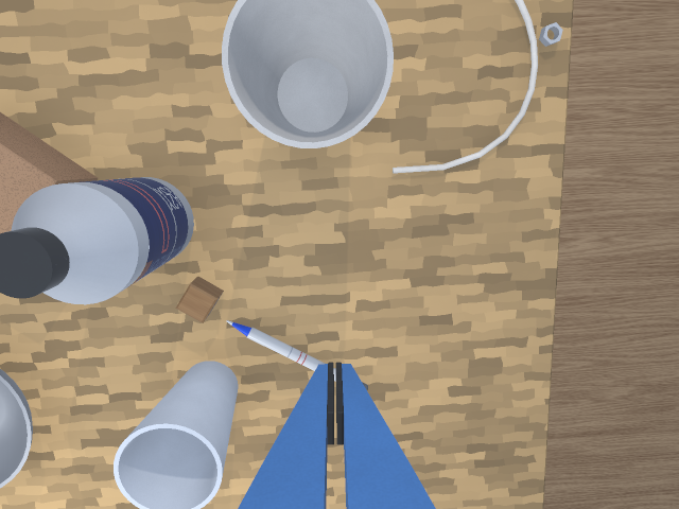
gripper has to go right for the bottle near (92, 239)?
Nope
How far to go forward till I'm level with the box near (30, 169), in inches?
4.8 inches along the approach axis.
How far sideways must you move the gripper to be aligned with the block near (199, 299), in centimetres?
For the block near (199, 299): 10.1 centimetres to the left.
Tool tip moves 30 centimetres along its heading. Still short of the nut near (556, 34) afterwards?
Nope
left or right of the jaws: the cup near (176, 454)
left
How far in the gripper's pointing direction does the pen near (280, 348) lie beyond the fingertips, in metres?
Approximately 0.171 metres.
